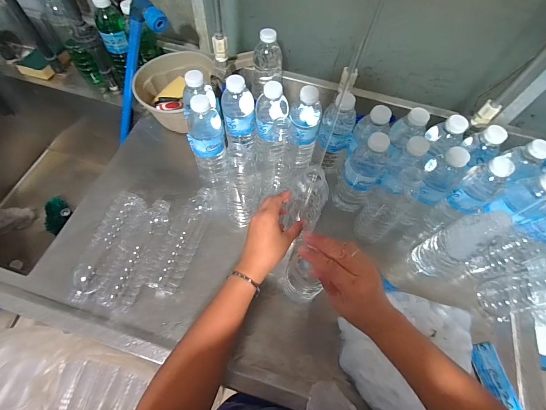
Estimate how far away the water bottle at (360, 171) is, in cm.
53.0
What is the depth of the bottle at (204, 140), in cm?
54.2
